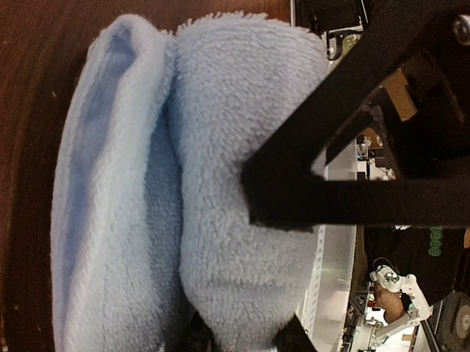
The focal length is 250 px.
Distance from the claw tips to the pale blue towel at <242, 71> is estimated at 88 mm.
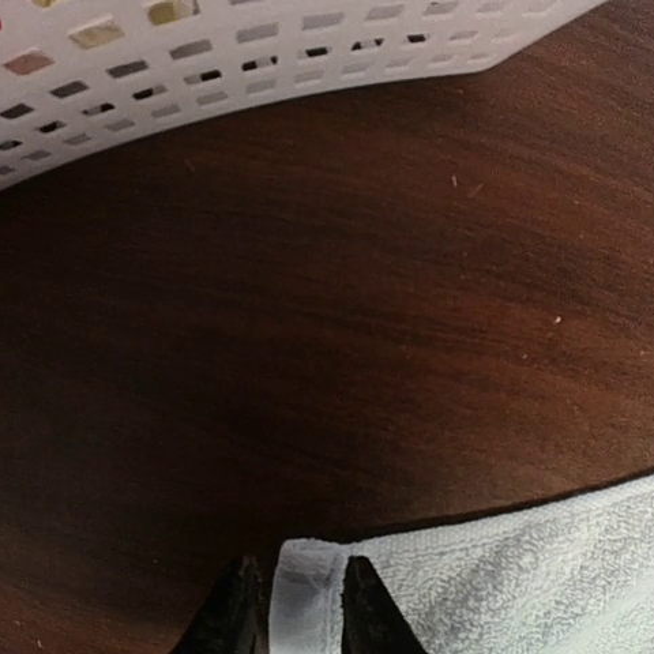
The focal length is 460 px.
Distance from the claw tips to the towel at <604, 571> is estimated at 89 mm.
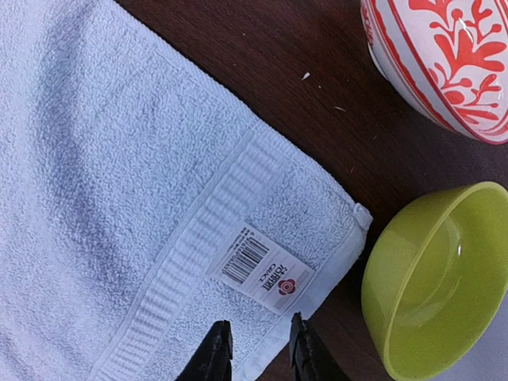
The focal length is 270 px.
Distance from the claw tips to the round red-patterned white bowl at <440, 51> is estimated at 177 mm.
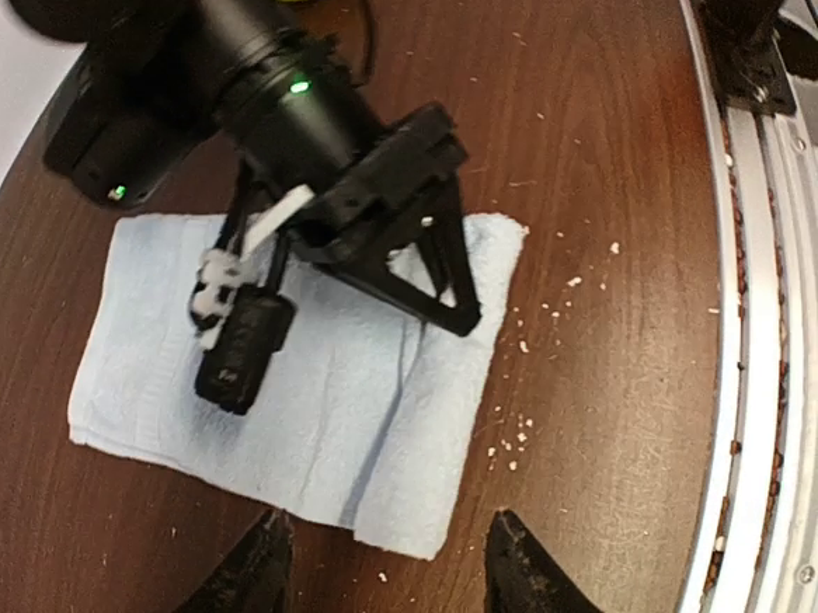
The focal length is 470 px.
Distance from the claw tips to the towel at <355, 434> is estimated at 145 mm.
